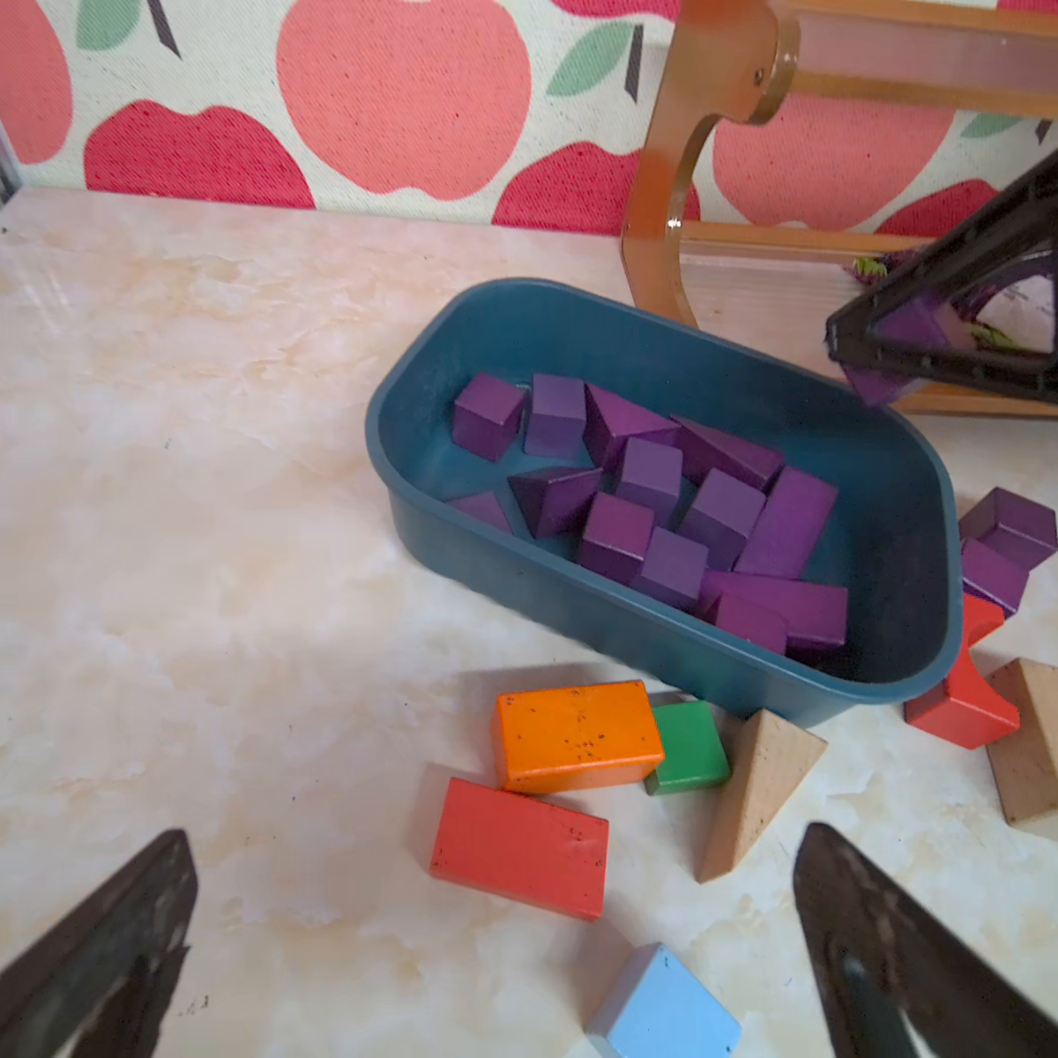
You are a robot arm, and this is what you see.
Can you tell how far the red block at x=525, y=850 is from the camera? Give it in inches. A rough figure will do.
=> Approx. 8 in.
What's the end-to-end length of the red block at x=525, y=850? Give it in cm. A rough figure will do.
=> Approx. 6 cm.
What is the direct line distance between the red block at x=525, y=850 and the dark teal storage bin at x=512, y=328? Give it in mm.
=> Approx. 237 mm.
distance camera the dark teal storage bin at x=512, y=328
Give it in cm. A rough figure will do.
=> Approx. 32 cm.
